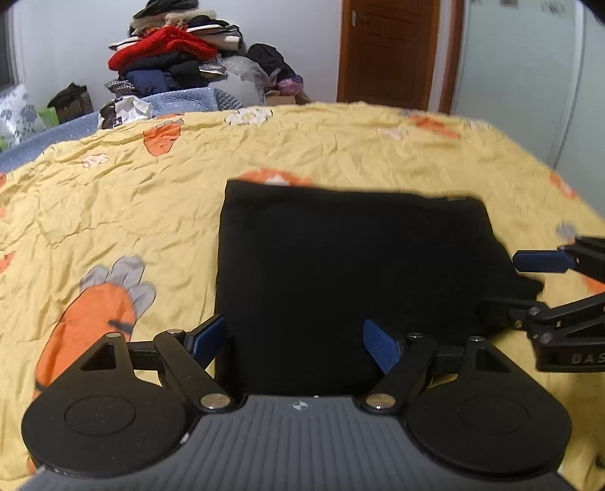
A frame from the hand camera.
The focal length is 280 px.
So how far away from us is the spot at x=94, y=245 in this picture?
251 millimeters
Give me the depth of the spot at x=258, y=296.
190 millimeters
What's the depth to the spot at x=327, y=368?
149 millimeters
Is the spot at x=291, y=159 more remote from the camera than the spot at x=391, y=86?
No
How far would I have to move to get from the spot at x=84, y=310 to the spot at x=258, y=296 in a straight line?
167 millimeters
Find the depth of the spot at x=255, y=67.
1584 millimeters
